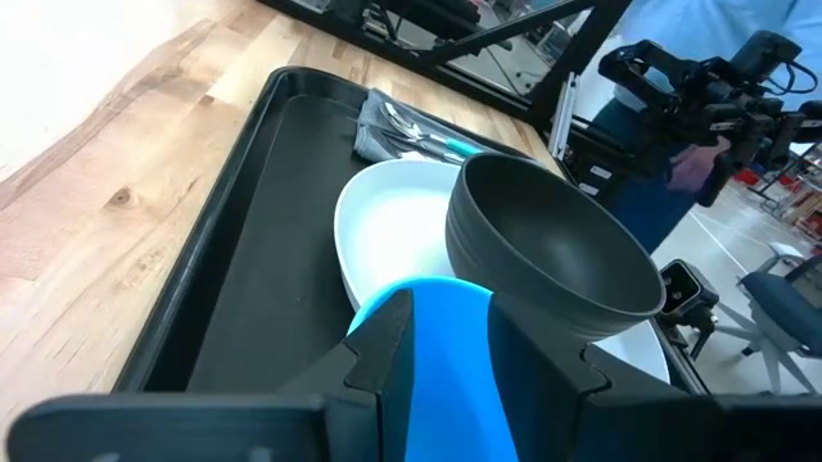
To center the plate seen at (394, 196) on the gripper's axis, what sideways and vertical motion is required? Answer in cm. left 2.7, down 3.1
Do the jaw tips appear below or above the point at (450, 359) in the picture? above
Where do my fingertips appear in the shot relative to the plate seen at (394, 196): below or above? below
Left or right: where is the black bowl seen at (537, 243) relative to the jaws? right
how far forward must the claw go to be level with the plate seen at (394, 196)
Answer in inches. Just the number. 9.0
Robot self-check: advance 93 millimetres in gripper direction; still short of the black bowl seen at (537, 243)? yes
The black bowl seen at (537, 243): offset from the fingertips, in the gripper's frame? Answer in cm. right 8.4, down 6.0, forward 20.3
